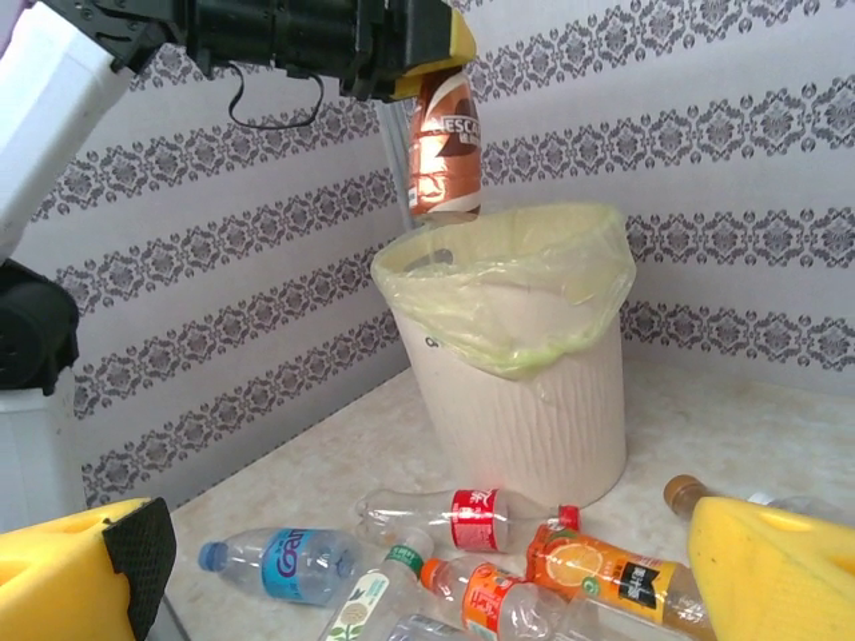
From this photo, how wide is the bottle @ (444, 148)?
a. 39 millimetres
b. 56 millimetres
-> b
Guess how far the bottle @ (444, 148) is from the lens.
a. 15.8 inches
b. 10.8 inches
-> a
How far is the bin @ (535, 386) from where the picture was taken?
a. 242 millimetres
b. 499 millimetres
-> b
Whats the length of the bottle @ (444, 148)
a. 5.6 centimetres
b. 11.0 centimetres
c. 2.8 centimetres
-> b
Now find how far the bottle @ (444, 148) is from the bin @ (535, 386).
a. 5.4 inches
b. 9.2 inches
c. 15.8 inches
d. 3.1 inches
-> b
